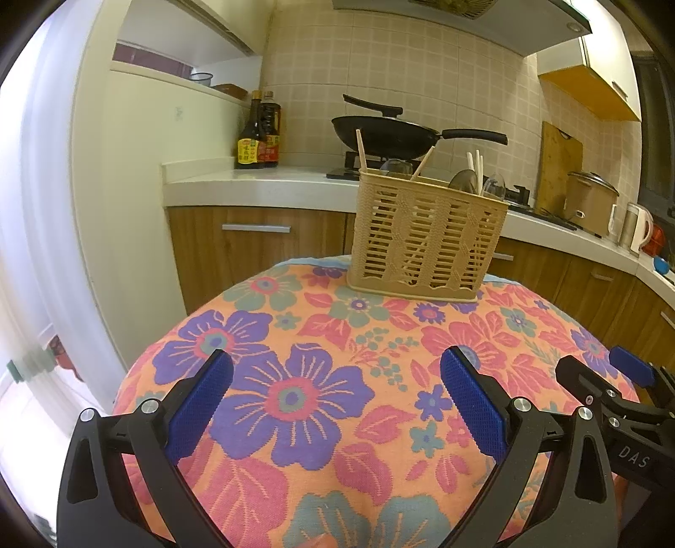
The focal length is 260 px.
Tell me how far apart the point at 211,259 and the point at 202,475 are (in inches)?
19.27

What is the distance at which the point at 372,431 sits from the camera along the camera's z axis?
16.0 cm

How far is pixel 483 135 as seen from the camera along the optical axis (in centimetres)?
48.4

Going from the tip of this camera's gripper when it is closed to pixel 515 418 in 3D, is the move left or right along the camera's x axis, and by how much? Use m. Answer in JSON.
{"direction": "right", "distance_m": 0.055}

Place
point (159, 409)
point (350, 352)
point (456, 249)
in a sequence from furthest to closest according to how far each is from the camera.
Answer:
point (456, 249) > point (350, 352) > point (159, 409)

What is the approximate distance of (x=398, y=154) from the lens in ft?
2.069

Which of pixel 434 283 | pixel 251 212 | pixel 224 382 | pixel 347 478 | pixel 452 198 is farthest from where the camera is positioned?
pixel 251 212

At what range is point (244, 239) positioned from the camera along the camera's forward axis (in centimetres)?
50.3

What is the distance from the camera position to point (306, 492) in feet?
0.379

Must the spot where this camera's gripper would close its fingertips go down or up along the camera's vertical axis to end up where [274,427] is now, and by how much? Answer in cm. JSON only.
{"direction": "down", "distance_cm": 6.8}

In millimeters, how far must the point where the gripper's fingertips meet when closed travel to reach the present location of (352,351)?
107

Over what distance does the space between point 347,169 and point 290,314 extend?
578mm

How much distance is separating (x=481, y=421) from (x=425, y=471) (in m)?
0.100

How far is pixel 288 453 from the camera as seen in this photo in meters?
0.139

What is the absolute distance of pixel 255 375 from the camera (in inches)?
7.67

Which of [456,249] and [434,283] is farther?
[434,283]

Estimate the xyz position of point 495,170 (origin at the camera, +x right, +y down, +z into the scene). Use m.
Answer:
(0.689, -0.478, 0.908)

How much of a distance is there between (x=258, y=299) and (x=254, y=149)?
0.623 meters

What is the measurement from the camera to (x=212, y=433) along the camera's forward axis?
0.141 m

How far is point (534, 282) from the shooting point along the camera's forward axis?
51.1cm

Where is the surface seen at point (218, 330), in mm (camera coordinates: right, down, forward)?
(-118, 50, 235)

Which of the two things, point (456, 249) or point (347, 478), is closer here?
point (347, 478)

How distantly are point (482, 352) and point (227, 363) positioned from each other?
0.805 feet

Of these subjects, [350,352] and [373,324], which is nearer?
[350,352]

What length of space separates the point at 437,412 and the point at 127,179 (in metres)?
0.563

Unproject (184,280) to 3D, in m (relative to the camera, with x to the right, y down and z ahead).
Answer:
(-0.378, 0.003, 0.561)

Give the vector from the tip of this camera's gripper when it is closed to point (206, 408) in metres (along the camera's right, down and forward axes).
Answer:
(-0.050, 0.014, -0.050)
